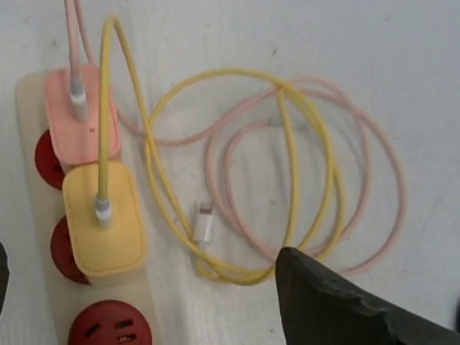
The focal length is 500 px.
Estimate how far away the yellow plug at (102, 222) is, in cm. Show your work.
Real size ~ 2.7 cm
Endpoints: (70, 229), (141, 216)
Size in the image = sqrt((141 - 70)**2 + (229 - 216)**2) = 72 px
Distance from the camera = focal length * real size / size in the image = 500 * 2.7 / 72 = 18.8 cm
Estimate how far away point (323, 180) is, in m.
0.285
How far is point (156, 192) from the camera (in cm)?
27.0
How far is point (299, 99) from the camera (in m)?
0.295
